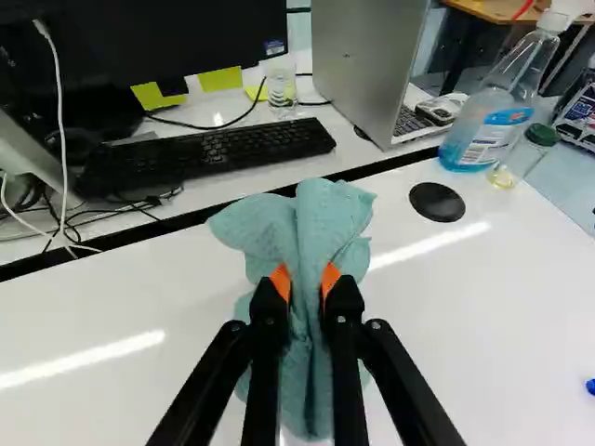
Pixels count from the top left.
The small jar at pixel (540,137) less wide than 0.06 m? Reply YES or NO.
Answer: YES
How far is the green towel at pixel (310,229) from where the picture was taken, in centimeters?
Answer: 14.3 cm
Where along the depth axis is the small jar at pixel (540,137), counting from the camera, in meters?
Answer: 0.315 m
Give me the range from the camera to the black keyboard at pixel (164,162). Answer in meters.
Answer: 0.380 m
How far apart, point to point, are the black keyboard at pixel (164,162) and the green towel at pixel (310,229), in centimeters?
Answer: 36.3 cm
